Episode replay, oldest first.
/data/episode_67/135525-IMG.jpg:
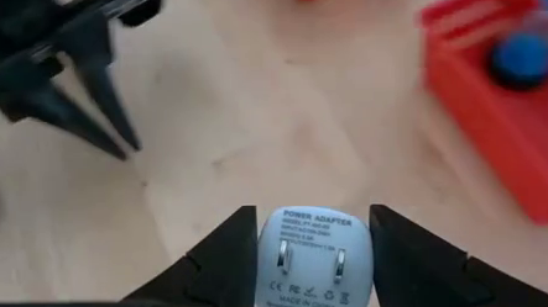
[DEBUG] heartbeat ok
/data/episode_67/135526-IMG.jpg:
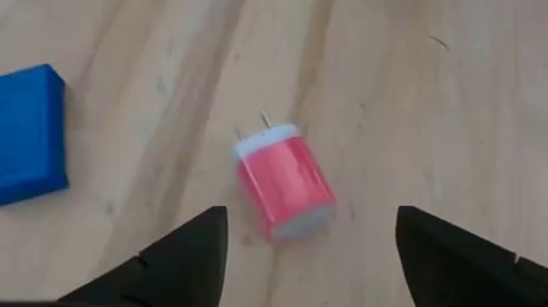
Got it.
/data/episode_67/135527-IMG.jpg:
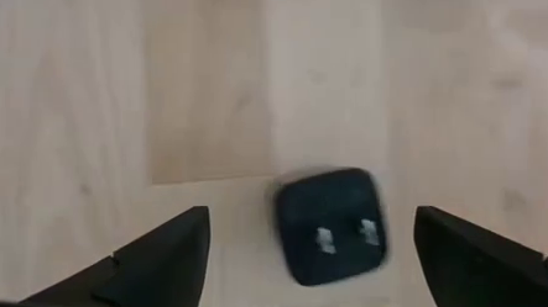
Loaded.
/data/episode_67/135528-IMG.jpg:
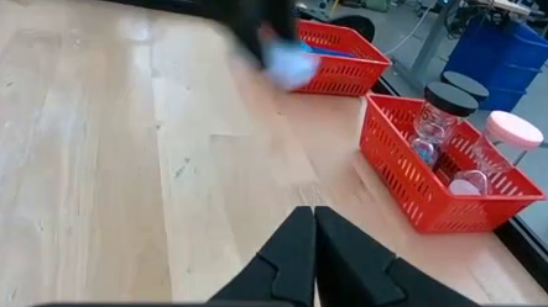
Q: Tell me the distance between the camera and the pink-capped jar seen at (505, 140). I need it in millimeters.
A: 320
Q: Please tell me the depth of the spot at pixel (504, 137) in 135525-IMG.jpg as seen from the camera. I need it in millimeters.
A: 215
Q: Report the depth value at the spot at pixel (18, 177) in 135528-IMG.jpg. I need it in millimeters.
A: 274
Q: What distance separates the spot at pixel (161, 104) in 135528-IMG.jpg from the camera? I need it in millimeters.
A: 395
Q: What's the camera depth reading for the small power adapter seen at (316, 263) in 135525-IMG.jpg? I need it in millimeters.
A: 92
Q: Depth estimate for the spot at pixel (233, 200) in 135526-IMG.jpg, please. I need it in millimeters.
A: 170
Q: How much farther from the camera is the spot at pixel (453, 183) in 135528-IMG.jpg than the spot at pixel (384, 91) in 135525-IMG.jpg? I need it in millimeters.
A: 90
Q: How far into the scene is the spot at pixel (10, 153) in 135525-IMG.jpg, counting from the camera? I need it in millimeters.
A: 288
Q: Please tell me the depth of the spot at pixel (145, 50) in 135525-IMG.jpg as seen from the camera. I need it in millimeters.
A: 315
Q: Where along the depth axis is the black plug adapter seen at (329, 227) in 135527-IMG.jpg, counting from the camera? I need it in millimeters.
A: 115
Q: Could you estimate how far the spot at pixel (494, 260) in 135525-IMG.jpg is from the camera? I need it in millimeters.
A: 231
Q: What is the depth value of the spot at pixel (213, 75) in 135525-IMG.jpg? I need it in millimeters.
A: 299
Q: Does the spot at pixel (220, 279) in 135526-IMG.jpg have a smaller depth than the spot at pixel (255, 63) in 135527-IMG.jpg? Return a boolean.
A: true
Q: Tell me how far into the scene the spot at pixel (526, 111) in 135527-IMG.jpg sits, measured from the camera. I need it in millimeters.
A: 164
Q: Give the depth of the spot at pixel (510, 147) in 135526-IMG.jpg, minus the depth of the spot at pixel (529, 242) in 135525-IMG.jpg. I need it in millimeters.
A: -61
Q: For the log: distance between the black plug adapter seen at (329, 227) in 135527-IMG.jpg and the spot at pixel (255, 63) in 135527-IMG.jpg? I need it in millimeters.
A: 71
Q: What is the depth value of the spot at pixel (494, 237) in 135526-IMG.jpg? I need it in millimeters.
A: 155
